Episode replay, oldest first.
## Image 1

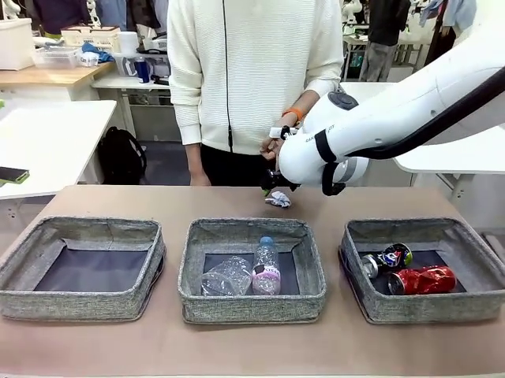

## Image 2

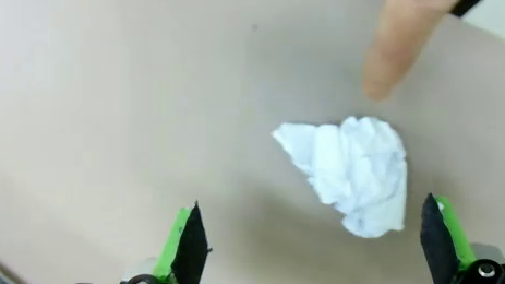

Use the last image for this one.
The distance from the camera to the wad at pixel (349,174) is 172 mm.
